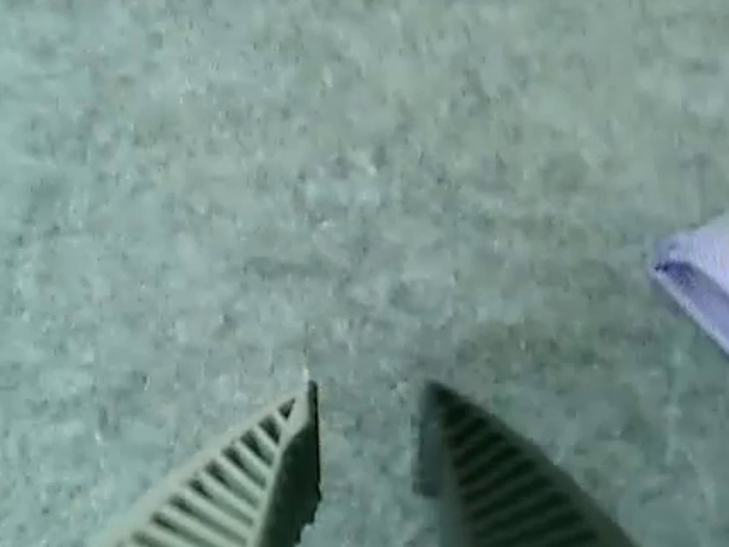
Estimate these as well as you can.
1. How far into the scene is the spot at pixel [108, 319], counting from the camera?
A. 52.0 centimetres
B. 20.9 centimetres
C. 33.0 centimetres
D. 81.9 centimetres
B
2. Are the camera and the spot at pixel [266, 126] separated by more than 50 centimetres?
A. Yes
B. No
B
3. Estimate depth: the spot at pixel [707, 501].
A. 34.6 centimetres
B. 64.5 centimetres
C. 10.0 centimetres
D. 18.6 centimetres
D
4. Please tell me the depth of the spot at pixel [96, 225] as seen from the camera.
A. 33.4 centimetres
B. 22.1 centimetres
B
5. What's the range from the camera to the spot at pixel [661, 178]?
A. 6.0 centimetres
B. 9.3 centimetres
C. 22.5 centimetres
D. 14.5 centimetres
C
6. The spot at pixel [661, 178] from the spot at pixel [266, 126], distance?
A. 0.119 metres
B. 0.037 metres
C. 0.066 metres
A
